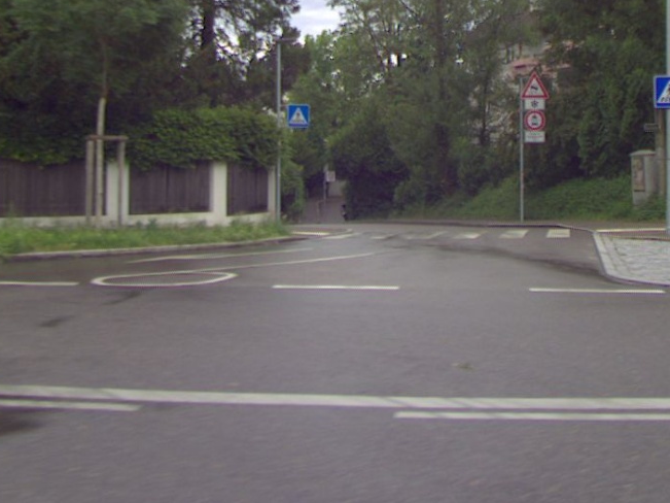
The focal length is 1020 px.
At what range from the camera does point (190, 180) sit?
2464 cm

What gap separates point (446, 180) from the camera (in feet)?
154

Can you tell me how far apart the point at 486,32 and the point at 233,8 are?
1923 cm

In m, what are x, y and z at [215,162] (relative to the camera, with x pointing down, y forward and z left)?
(-2.12, 25.03, 2.96)

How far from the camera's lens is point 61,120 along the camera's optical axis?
22165 millimetres

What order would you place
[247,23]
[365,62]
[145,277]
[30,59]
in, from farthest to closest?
[365,62] > [247,23] > [30,59] > [145,277]

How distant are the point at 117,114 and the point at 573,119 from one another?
16.8 meters

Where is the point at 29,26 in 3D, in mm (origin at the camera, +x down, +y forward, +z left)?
(-3712, 17186, 5275)

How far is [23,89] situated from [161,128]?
3568 mm

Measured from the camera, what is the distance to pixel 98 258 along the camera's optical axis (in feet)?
53.0

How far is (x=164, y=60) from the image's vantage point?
882 inches

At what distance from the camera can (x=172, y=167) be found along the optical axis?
79.6 ft

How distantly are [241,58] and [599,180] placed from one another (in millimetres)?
12063

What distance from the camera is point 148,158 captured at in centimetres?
2356

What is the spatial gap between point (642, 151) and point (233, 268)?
57.4ft

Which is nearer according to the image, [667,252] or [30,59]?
[667,252]

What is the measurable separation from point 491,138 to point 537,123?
13.8 m

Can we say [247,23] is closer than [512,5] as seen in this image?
Yes

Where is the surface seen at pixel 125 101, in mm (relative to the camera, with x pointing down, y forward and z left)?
(-3236, 22673, 4739)

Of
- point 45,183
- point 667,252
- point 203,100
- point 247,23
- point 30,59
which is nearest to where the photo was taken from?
point 667,252

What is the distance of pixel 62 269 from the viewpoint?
46.0ft

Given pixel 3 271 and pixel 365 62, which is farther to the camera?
pixel 365 62

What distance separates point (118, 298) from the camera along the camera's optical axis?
35.3ft
